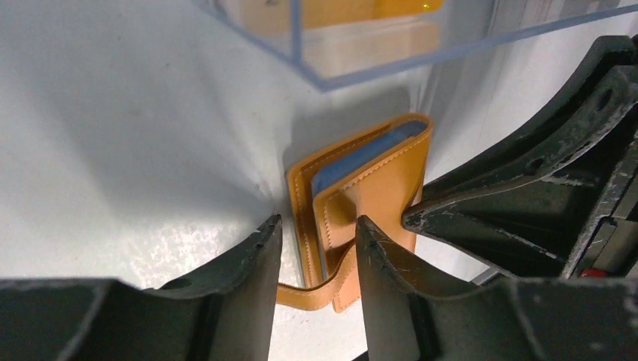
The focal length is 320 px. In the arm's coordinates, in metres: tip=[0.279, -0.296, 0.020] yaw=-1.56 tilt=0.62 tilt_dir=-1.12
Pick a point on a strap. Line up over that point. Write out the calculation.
Strap: at (304, 298)
Spot straight below the gripper: (317, 222)
Offset right in the image ≈ -0.012 m
Offset up in the image ≈ -0.043 m
Image right, in the arm's axes = (cos(yaw), sin(yaw)) = (cos(-1.56), sin(-1.56)) = (0.011, -1.000)
Image up, in the arm's axes = (-sin(yaw), cos(yaw)) = (1.000, 0.011)
Move = offset right × image right + offset up × image up = -0.012 × (0.011, -1.000) + (-0.043) × (1.000, 0.011) = (-0.043, 0.012) m
New position = tip + move = (0.279, -0.296) + (-0.043, 0.012) = (0.236, -0.284) m
Length of the move = √((-0.043)² + 0.012²) = 0.045 m
Lined up already (within 0.02 m)? 0.045 ≥ 0.02, so no
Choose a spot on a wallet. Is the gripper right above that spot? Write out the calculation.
Wallet: at (357, 180)
Spot straight below the gripper: (317, 222)
Offset right in the image ≈ 0.018 m
Offset up in the image ≈ 0.019 m
Image right, in the arm's axes = (cos(yaw), sin(yaw)) = (cos(-1.56), sin(-1.56)) = (0.011, -1.000)
Image up, in the arm's axes = (-sin(yaw), cos(yaw)) = (1.000, 0.011)
Move = offset right × image right + offset up × image up = 0.018 × (0.011, -1.000) + 0.019 × (1.000, 0.011) = (0.019, -0.018) m
New position = tip + move = (0.279, -0.296) + (0.019, -0.018) = (0.298, -0.314) m
Length of the move = √(0.019² + (-0.018)²) = 0.026 m
Lined up (within 0.02 m)? 0.026 ≥ 0.02, so no
